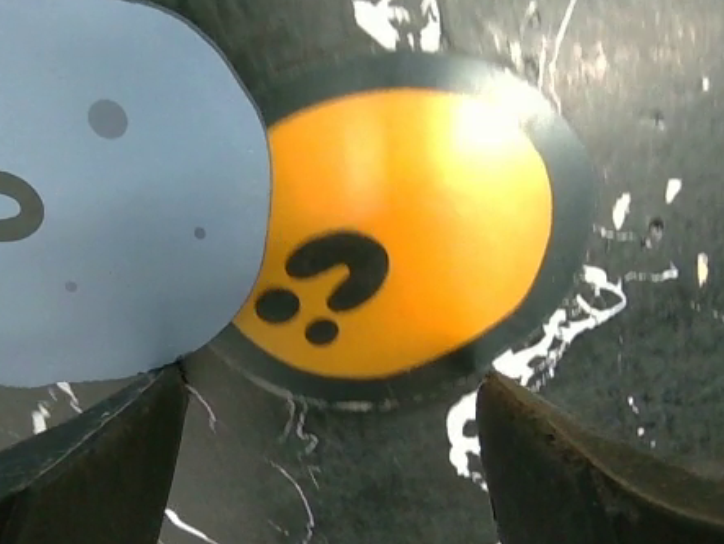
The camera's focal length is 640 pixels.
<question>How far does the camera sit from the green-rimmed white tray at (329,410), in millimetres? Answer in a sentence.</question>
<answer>I can't tell, because I don't see any green-rimmed white tray.</answer>
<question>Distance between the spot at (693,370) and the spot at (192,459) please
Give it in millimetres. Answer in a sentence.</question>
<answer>The real-world distance between the spot at (693,370) and the spot at (192,459) is approximately 131 mm.</answer>
